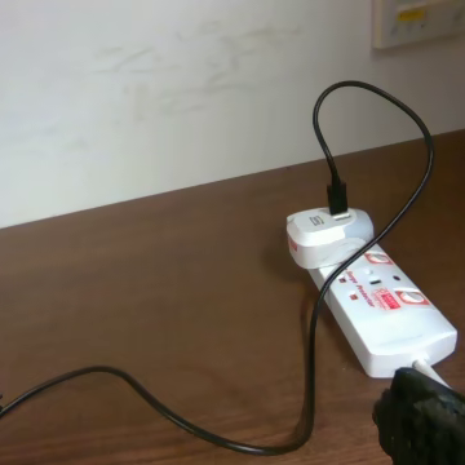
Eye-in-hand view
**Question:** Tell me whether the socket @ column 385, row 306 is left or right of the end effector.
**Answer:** right

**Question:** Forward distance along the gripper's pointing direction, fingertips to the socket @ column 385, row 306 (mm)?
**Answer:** 185 mm

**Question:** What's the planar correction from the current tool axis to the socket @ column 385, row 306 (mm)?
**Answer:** 142 mm to the right, 107 mm down

